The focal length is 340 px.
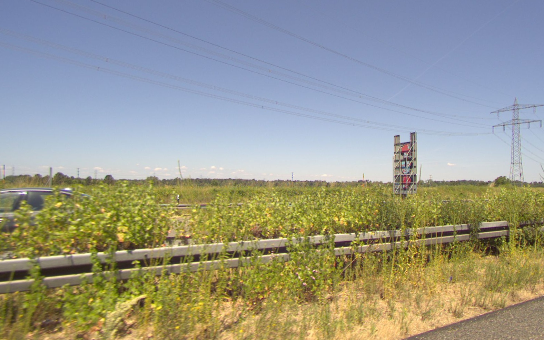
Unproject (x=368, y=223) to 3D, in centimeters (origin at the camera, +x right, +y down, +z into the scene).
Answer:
(155, 82, 530)

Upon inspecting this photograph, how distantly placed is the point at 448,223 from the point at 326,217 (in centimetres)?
270

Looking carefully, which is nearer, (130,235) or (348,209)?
(130,235)

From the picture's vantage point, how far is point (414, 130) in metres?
33.7

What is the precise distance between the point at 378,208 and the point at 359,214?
16.6 inches

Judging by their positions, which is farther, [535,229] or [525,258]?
[535,229]

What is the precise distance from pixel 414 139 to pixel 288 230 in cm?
3248

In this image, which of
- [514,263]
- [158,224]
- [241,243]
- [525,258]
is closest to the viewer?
[241,243]

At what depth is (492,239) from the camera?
681 cm

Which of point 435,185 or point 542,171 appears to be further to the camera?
point 435,185

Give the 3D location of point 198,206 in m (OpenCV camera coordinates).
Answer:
(-0.90, 0.44, 4.25)

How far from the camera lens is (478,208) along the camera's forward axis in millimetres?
6134

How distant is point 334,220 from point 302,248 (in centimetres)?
78

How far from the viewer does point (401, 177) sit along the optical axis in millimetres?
35045

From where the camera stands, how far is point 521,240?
6.56m

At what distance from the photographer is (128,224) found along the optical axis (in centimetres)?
361

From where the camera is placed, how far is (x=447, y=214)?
6.09 meters

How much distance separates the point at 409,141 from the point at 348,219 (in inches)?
1269

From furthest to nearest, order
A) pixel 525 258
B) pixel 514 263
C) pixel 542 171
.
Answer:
pixel 542 171
pixel 525 258
pixel 514 263

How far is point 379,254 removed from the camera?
4.70 m

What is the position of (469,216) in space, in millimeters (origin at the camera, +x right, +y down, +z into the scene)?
(3811, 865, 6304)

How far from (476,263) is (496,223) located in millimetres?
2315

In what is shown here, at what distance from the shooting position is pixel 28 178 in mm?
22694
